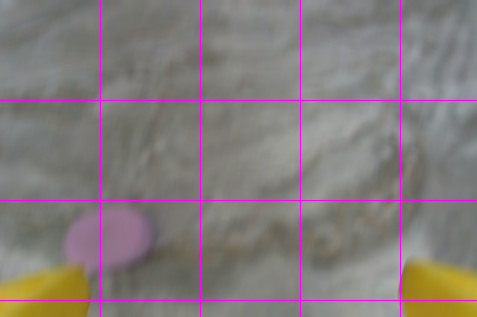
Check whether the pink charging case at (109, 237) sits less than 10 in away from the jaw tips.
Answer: yes
